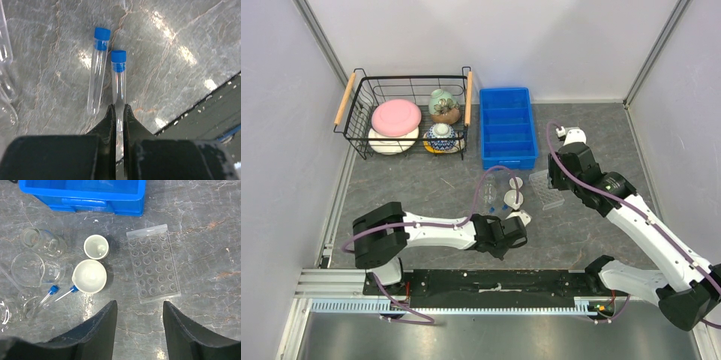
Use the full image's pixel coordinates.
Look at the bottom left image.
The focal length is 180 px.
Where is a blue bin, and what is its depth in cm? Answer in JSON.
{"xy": [84, 185], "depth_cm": 35.8}
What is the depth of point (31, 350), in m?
0.040
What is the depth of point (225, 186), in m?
0.352
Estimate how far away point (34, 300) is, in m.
0.362
